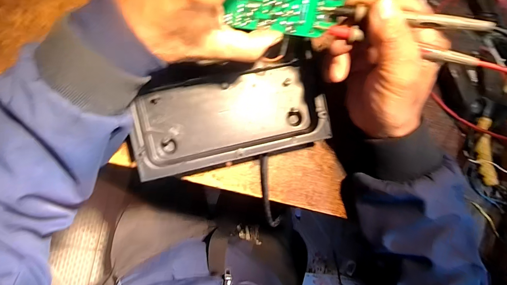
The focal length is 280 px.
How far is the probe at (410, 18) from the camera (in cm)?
21.6
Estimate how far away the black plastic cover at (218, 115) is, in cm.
28.9
